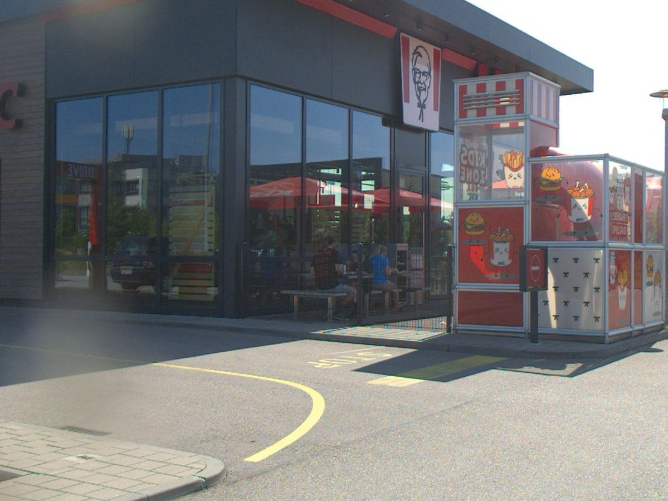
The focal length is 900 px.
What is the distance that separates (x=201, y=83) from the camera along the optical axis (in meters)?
16.6

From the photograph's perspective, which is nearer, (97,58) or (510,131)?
(510,131)

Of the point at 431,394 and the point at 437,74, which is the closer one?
the point at 431,394

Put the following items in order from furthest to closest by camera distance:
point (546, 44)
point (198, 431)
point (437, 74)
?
point (546, 44) > point (437, 74) > point (198, 431)

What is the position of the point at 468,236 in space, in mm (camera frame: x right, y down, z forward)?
(2058, -208, 13655)

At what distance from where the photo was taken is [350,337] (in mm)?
13200

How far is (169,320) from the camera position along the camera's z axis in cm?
1568

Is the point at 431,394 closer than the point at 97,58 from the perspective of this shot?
Yes

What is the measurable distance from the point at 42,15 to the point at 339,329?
9.55 metres

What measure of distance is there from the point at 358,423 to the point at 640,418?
246 cm

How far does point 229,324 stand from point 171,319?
1.49 meters

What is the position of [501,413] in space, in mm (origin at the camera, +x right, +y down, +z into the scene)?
(1470, 1366, 7815)

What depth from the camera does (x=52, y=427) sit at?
7.48m

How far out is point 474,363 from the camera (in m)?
11.0

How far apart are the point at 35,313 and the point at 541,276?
33.2ft

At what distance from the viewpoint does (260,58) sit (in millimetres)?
16399

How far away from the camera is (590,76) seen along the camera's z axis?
87.3ft

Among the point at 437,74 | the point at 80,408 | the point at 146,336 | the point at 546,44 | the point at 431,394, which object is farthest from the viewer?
the point at 546,44

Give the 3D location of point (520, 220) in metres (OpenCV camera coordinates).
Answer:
(2.75, -0.42, 13.16)

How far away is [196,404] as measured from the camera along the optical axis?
822 centimetres

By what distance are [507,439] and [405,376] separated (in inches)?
123

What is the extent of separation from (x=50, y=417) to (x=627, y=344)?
7.93 metres

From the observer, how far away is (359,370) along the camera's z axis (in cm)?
1034
